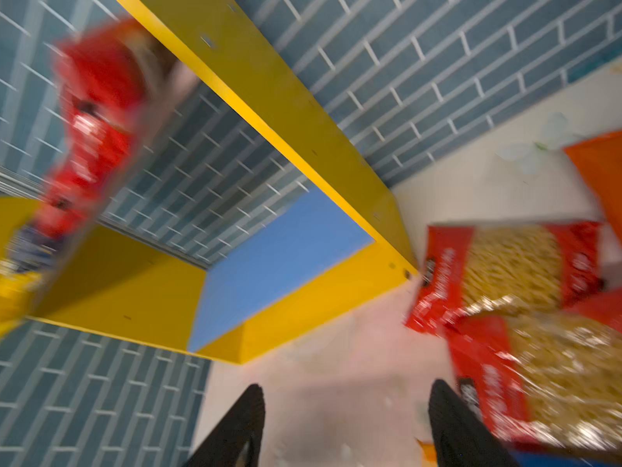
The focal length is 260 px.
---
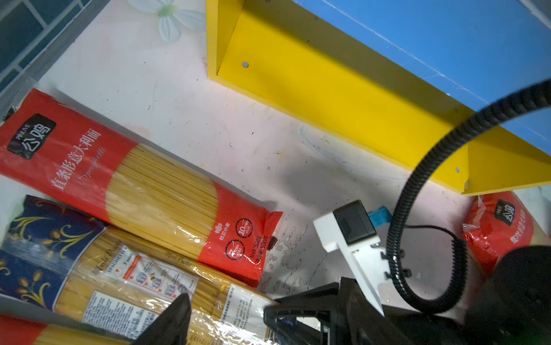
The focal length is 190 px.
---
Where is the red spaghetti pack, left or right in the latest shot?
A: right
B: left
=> B
